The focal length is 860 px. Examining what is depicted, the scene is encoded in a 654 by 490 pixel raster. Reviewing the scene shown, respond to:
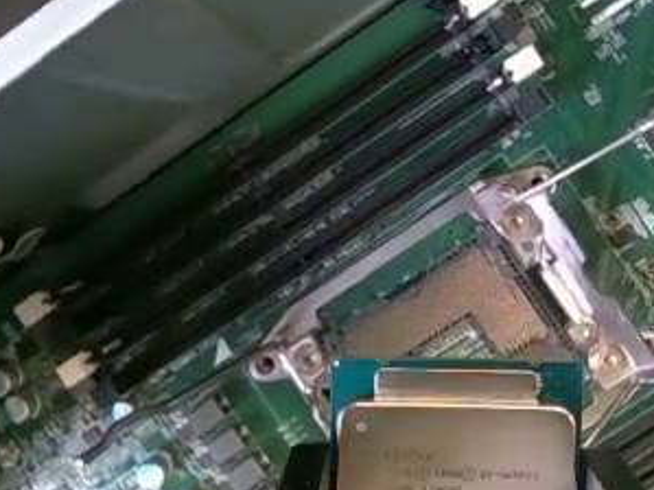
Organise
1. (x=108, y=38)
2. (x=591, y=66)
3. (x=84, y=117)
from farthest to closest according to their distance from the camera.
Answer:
(x=591, y=66) → (x=84, y=117) → (x=108, y=38)

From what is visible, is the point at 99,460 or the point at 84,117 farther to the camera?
the point at 99,460

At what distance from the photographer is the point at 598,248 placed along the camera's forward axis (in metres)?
0.242

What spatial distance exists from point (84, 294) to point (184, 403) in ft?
0.144

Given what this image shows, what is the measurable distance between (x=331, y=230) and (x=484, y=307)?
0.160 ft

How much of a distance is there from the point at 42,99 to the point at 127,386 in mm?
127

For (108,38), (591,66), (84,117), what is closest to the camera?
(108,38)

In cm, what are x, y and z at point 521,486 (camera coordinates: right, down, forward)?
(3.1, 3.9, 13.7)

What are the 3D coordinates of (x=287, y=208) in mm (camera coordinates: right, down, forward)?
(-11, -10, 251)

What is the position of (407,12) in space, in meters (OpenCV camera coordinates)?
(0.023, -0.066, 0.241)

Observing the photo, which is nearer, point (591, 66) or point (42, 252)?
point (591, 66)

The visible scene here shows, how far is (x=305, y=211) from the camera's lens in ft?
0.811

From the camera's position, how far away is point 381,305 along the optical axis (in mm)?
245

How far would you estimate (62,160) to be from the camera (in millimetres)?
202

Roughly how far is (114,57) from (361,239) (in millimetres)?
111

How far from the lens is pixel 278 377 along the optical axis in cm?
25.7

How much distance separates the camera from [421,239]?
0.246m

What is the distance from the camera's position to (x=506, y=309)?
24.1cm

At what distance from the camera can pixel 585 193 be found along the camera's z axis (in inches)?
9.47

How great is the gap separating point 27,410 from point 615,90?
0.195 meters

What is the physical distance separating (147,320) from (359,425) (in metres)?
0.131

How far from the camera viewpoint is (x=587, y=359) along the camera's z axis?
23.9 centimetres

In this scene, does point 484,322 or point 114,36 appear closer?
point 114,36
